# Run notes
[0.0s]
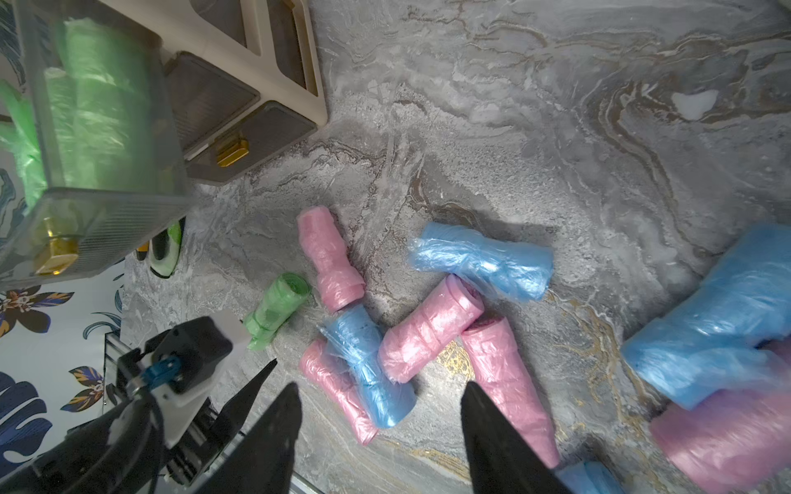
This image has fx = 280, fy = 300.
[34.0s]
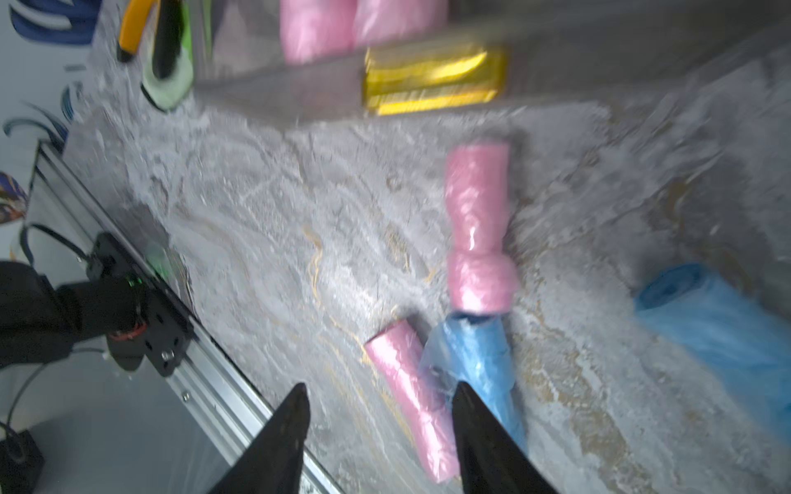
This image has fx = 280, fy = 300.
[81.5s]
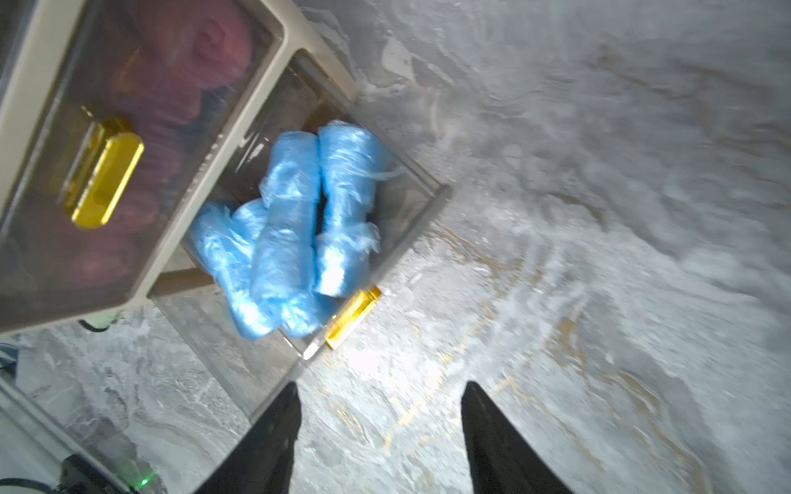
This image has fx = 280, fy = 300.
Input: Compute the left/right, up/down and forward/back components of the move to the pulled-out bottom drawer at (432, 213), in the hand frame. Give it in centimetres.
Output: 3.4 cm right / 1.4 cm up / 12.8 cm forward
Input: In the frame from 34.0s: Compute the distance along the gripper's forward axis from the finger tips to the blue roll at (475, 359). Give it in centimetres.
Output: About 6.6 cm
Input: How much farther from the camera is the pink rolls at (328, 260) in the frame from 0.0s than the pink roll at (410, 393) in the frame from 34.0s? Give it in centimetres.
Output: 7.7 cm
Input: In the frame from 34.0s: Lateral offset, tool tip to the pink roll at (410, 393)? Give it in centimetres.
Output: 1.9 cm right
